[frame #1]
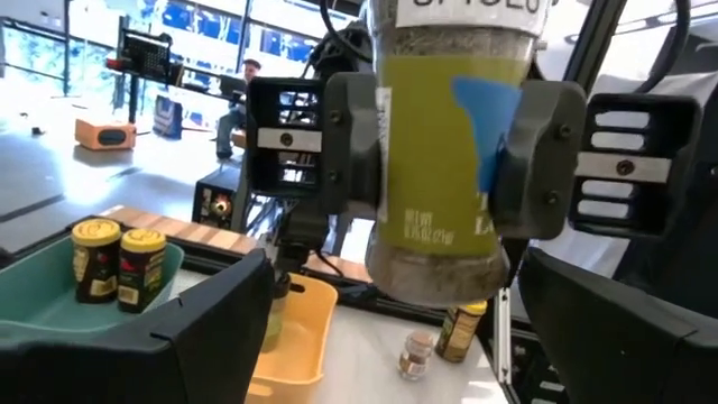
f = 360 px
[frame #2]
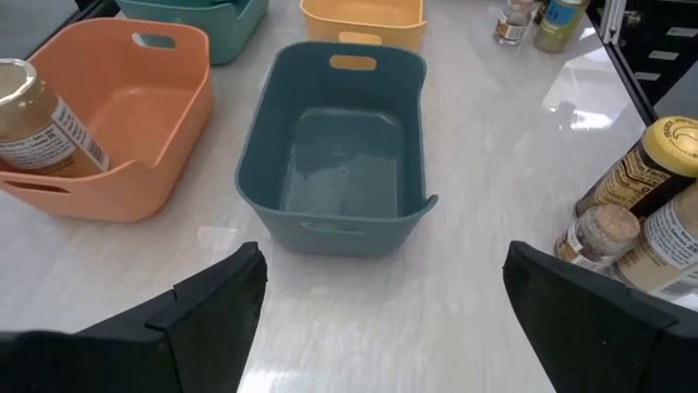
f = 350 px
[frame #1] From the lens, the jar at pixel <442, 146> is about 8.7 cm away.
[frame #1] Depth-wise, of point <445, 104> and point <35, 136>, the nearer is point <445, 104>.
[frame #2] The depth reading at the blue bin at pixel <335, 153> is 36.4 cm.
